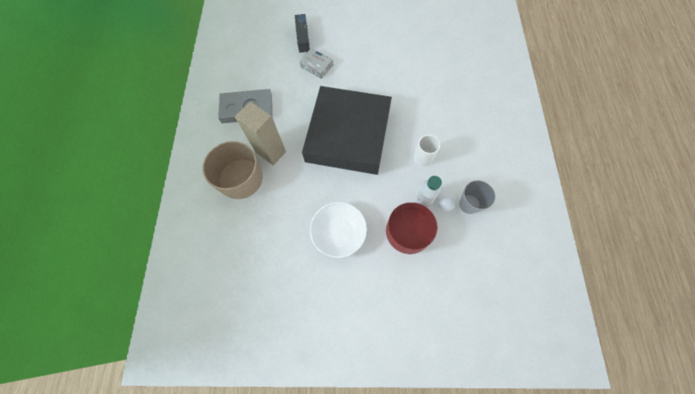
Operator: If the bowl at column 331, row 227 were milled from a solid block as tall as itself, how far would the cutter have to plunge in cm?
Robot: 3 cm
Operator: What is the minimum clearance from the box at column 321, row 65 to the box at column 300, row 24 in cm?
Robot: 1 cm
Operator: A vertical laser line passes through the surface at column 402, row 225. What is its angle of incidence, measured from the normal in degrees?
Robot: 0 degrees
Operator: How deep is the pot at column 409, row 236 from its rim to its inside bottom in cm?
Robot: 5 cm
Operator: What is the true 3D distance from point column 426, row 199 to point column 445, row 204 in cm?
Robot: 5 cm
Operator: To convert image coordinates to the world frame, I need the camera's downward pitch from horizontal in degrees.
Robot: 70 degrees
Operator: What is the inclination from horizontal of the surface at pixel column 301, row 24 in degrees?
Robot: 0 degrees
